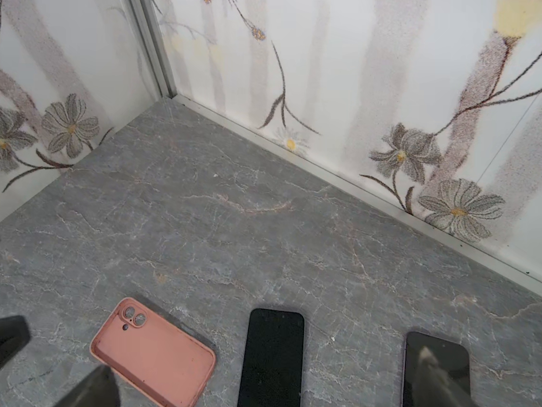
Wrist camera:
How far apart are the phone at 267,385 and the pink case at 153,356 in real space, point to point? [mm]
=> 143 millimetres
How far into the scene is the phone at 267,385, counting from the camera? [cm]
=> 37.0 centimetres
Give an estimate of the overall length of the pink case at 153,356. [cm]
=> 15.5 centimetres
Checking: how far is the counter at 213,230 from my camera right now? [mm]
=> 498 millimetres
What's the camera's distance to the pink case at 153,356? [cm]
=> 39.9 centimetres
